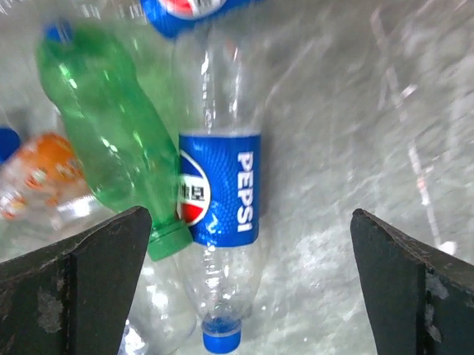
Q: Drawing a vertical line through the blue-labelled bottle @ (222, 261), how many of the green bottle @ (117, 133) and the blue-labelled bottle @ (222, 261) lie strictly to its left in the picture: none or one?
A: one
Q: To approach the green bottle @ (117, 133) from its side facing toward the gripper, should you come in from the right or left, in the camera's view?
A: right
